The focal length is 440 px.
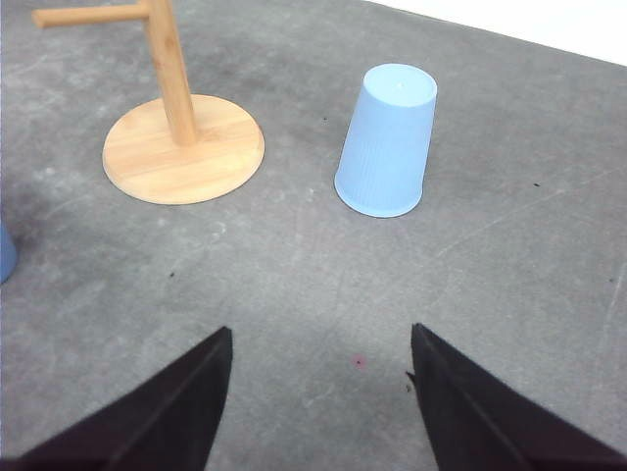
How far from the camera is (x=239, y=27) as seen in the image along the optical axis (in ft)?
1.95

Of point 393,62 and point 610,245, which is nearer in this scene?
point 610,245

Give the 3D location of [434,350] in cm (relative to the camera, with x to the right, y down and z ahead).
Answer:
(2.7, 2.8, 10.8)

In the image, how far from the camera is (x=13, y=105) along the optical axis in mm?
465

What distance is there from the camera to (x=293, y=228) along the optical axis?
0.38 meters

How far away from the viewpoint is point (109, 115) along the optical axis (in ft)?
1.52

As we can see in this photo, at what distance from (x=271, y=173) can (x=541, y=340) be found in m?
0.27

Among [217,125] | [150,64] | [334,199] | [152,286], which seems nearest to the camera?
[152,286]

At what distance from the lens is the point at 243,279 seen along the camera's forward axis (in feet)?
1.14

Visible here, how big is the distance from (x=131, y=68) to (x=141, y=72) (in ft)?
0.05

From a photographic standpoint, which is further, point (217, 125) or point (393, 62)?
point (393, 62)

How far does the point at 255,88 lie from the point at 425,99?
0.808 ft

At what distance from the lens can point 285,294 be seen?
1.117ft

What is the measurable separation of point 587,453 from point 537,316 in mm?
302

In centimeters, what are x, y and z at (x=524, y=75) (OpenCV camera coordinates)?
(25.5, -20.0, 56.1)

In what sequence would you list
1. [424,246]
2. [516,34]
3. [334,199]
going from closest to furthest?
[424,246] < [334,199] < [516,34]

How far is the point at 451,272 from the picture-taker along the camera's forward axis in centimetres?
36.3

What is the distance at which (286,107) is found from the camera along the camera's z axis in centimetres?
49.2

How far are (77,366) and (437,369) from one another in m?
0.28

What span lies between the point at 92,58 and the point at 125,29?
0.07 metres

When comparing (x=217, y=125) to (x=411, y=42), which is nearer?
(x=217, y=125)

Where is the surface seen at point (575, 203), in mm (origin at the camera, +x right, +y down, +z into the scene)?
(240, -29, 422)

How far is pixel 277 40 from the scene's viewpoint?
22.83 inches
